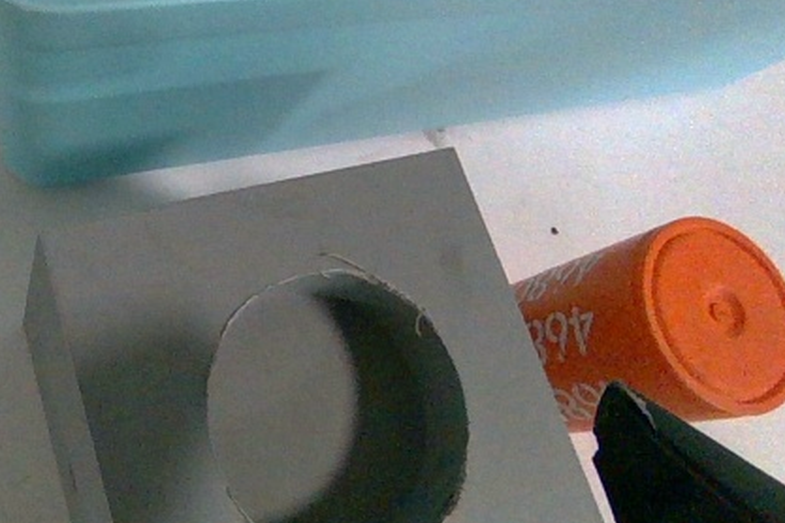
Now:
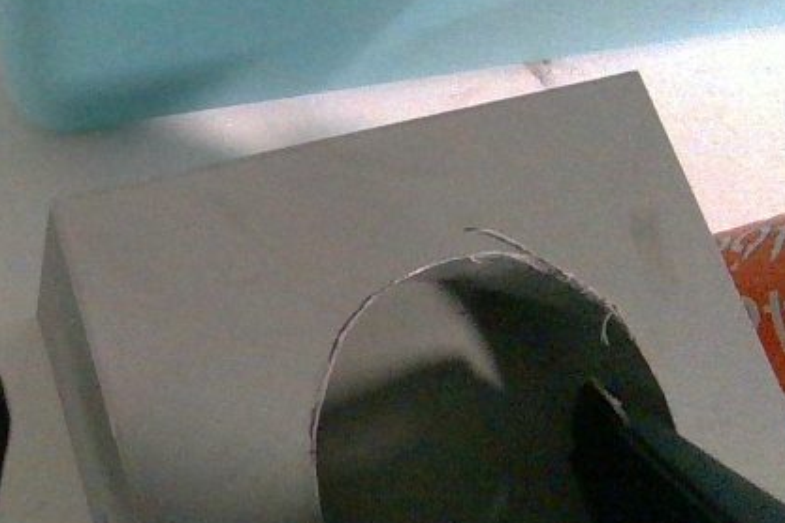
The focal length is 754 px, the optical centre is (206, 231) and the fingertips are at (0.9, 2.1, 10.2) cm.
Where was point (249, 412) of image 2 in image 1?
[163, 377]
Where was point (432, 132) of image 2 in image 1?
[300, 192]
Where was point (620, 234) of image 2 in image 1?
[432, 259]
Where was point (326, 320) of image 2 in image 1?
[219, 313]
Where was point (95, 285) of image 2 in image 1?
[64, 295]
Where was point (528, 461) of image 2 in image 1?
[365, 419]
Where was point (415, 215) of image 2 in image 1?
[285, 244]
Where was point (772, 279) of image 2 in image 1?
[575, 298]
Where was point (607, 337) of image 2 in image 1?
[419, 331]
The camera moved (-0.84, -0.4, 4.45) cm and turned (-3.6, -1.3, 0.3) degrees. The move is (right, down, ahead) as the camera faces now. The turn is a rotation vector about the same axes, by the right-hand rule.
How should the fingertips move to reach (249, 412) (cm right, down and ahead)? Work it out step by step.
In image 1: (163, 377)
Lens distortion: small
Without the rotation = (163, 377) rotated by (3.6, 1.3, -0.3) degrees = (181, 328)
Shift in y = 328 - 412 = -84 px
Pixels from centre = 328 - 231 = 97 px
Depth = (focal length * move down - pixels from centre * move ahead) / shift = (754 * (-0.4) - 97 * 4.45) / (-84) = (-301.6 - 431.65) / (-84) = -733.25 / (-84) = 8.7 cm
Right of the camera = (x - centre x) * depth / focal length = (249 - 206) * 8.7 / 754 = 0.5 cm
Down from the camera = (y - centre y) * depth / focal length = (412 - 231) * 8.7 / 754 = 2.1 cm
From the fingertips = (right, down, depth) - fingertips = (0.5, 2.1, 8.7) - (0.9, 2.1, 10.2) = (-0.4, 0.0, -1.5) cm
Would closing now pinch that exact spot? yes
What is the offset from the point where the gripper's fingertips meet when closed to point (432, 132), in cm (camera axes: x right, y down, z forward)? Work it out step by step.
In image 1: (300, 192)
Lens distortion: small
Without the rotation = (300, 192) rotated by (3.6, 1.3, -0.3) degrees = (318, 144)
Shift in x = 318 - 432 = -114 px
Pixels from centre = 318 - 206 = 112 px
Depth = (focal length * move right - pixels from centre * move ahead) / shift = (754 * (-0.84) - 112 * 4.45) / (-114) = (-633.36 - 498.4) / (-114) = -1131.76 / (-114) = 9.9 cm
Right of the camera = (x - centre x) * depth / focal length = (432 - 206) * 9.9 / 754 = 3.0 cm
Down from the camera = (y - centre y) * depth / focal length = (132 - 231) * 9.9 / 754 = -1.3 cm
From the fingertips = (right, down, depth) - fingertips = (3.0, -1.3, 9.9) - (0.9, 2.1, 10.2) = (2.1, -3.4, -0.3) cm
Would closing now pinch that exact spot? no
